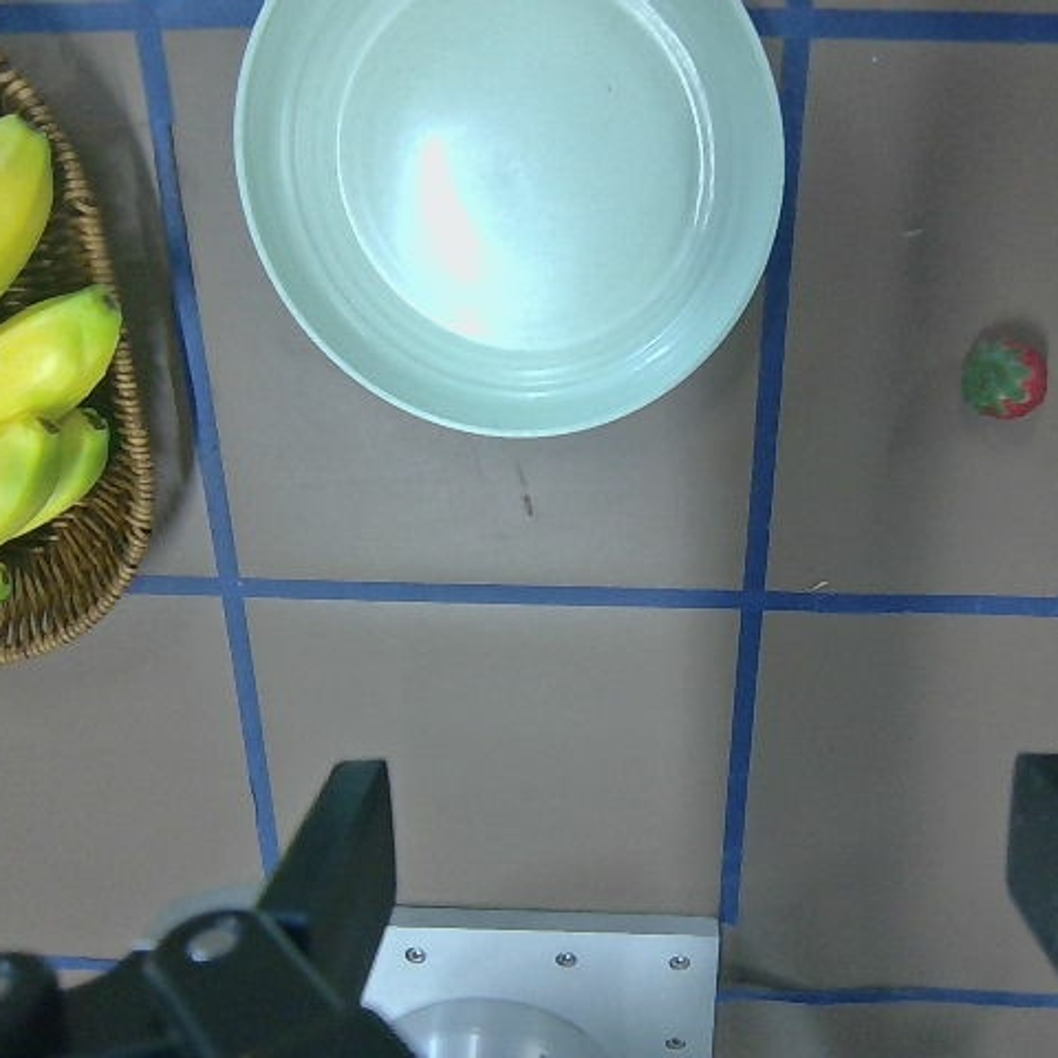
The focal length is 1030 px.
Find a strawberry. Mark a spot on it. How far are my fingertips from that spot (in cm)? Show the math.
Where the fingertips would meet: at (699, 776), depth ~ 15.9 cm
Strawberry: at (1008, 373), depth ~ 39.4 cm
Ahead = object depth - fingertip depth = 39.4 - 15.9 = 23.5 cm
Right of the fingertips ~ 13.5 cm
Down from the fingertips ~ -9.7 cm
Distance = sqrt(ahead**2 + right**2 + down**2) = sqrt(23.5**2 + 13.5**2 + (-9.7)**2) = 28.8 cm
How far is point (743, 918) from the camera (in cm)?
54.3
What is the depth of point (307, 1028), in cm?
7.9
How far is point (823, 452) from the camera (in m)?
0.437
